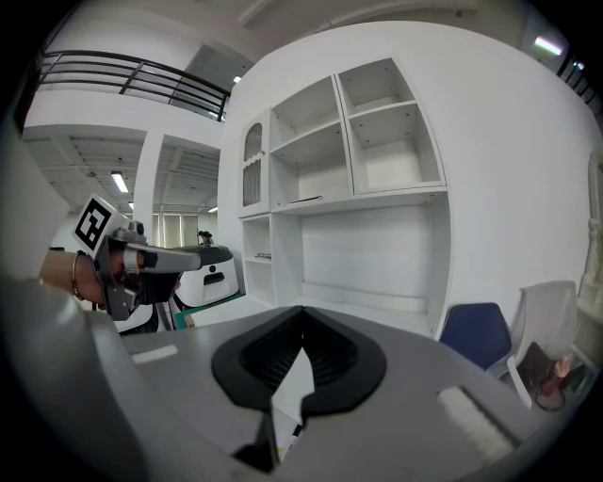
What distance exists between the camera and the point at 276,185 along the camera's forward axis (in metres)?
0.72

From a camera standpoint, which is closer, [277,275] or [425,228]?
[425,228]

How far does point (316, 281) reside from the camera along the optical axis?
0.85 metres

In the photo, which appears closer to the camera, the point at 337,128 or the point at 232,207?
the point at 337,128

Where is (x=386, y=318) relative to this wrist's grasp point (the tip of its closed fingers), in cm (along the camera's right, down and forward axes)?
(36.3, 30.1, 41.7)

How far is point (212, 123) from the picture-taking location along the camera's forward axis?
1456 millimetres

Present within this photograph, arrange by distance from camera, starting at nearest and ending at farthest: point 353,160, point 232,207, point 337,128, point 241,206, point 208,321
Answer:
point 353,160 → point 337,128 → point 208,321 → point 241,206 → point 232,207

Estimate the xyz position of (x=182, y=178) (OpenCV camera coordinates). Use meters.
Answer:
(-2.917, -1.415, 2.608)

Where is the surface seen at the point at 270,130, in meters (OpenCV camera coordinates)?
(-0.191, -0.597, 0.668)

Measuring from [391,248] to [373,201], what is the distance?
0.26 metres

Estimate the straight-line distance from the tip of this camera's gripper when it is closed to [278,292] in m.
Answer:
0.67

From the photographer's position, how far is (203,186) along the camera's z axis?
3376 millimetres

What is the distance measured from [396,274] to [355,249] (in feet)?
0.76

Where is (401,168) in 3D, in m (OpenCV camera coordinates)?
(0.444, -0.322, 0.542)

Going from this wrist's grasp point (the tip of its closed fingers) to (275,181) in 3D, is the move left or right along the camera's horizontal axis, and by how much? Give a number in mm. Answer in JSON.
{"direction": "left", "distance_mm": 149}

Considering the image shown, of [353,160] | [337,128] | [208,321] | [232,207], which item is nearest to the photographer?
[353,160]

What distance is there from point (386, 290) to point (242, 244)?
0.85 m

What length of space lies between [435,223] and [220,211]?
6.338ft

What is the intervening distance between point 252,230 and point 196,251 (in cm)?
46.0

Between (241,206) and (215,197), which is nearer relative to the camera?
(241,206)

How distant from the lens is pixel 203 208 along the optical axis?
478.4 cm

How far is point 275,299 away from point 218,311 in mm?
328

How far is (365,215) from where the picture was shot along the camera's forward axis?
2.196 feet

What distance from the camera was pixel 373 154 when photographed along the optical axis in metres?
0.61

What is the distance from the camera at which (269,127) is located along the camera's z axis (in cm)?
66.2

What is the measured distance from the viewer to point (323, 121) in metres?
0.74

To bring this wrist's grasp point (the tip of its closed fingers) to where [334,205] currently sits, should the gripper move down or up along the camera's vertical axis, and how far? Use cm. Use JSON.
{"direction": "up", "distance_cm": 18.7}
